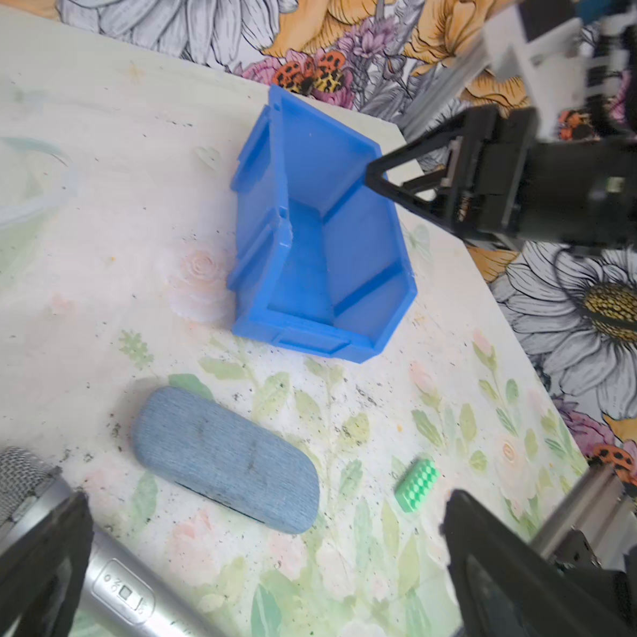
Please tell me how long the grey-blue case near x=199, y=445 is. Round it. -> 16 centimeters, roughly.
